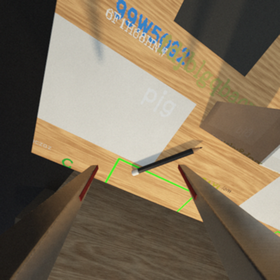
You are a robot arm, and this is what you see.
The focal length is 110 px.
The camera is separated from the pencil at pixel 165,160 by seventeen centimetres.
Taking depth into account, the pencil at pixel 165,160 and the box at pixel 247,131 are ten centimetres apart.
Of the box at pixel 247,131 and point 21,187, the one nearer the lens is the box at pixel 247,131.
The camera sees point 20,140 at a depth of ninety-five centimetres.
